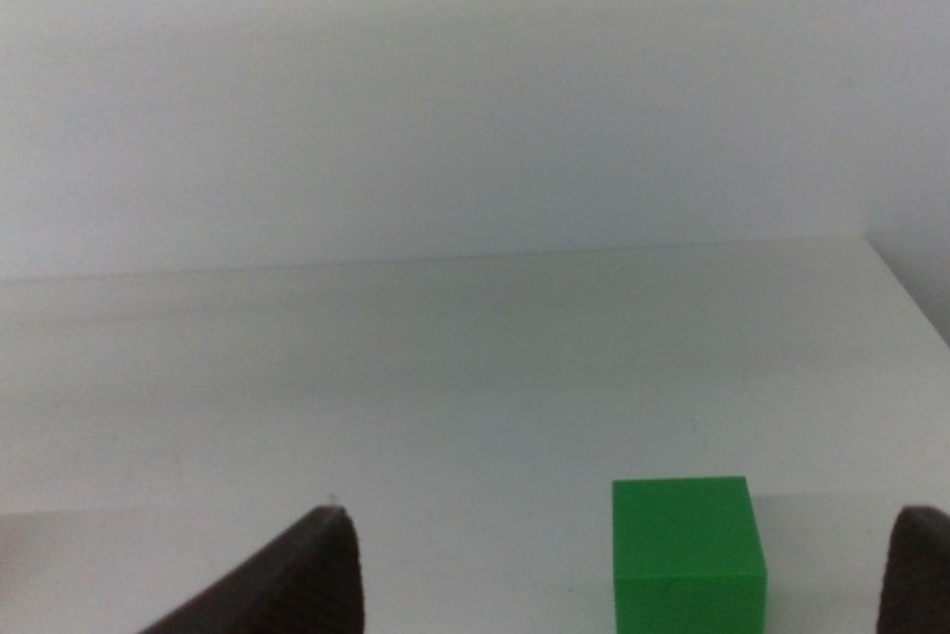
[request] To aim at the green cube, where should the TCP go, across and up or down (inches)?
[reply] right by 1.2 inches and down by 4.0 inches
[request] How far ahead of your fingertips is the green cube, counting only the way the gripper faces (inches)?
[reply] ~5.6 inches
